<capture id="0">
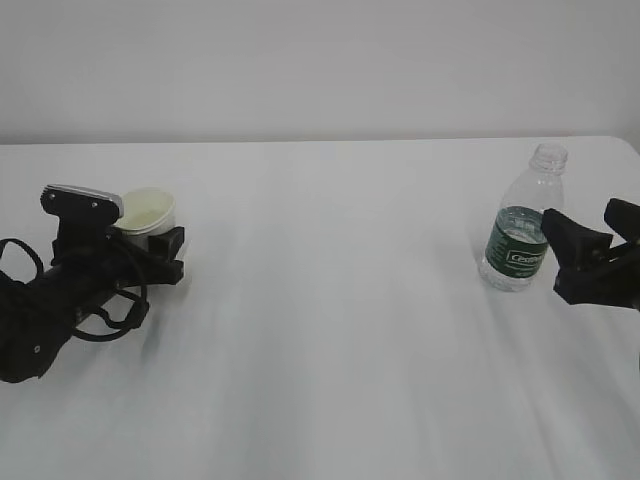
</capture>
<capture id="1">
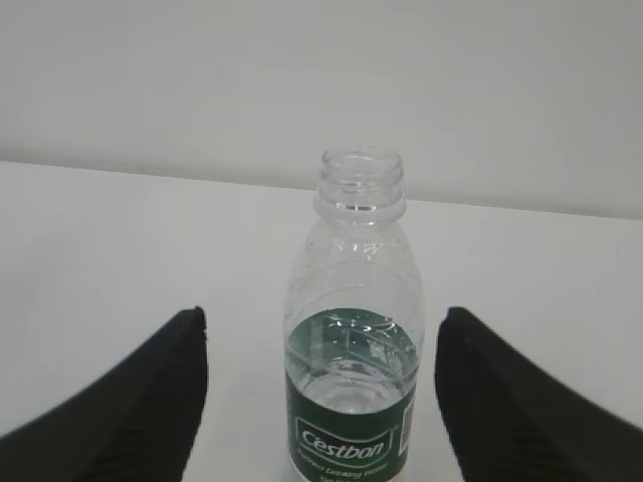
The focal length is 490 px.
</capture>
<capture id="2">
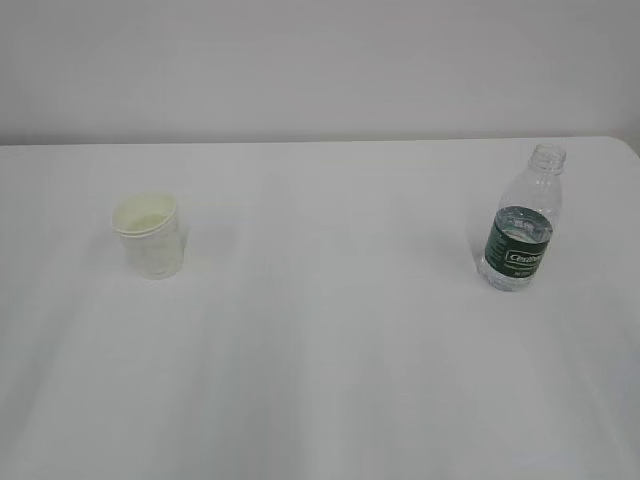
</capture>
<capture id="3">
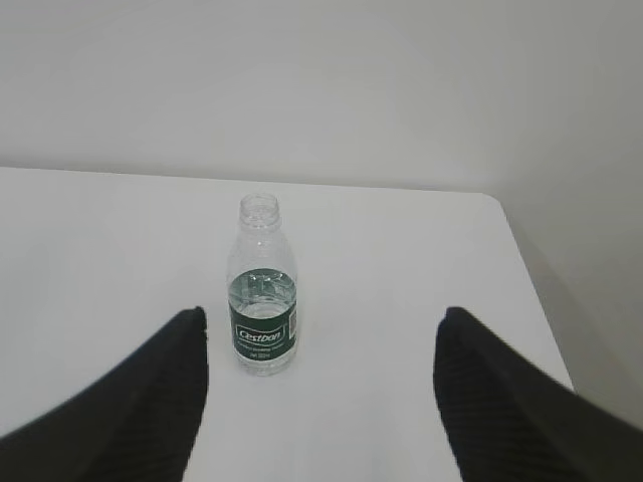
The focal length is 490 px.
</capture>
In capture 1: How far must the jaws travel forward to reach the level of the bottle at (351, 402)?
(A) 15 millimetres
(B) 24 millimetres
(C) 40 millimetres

C

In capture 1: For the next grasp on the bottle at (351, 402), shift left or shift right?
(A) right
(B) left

A

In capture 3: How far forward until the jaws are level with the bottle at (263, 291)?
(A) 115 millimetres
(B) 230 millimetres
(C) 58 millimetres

B

